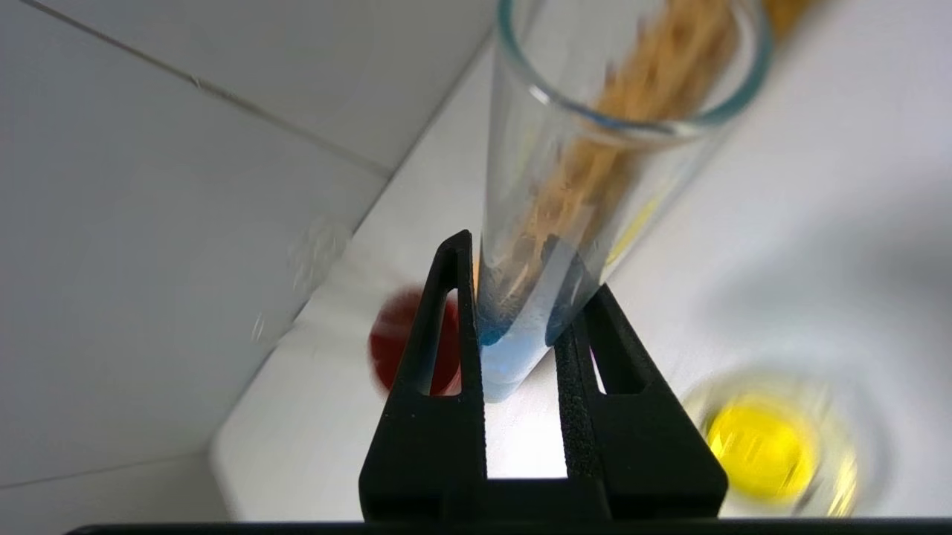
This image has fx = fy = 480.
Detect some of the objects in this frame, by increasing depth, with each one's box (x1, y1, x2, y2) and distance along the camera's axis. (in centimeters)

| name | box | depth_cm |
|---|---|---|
| yellow object | [707, 398, 818, 502] | 28.1 |
| red round object | [368, 287, 460, 395] | 34.1 |

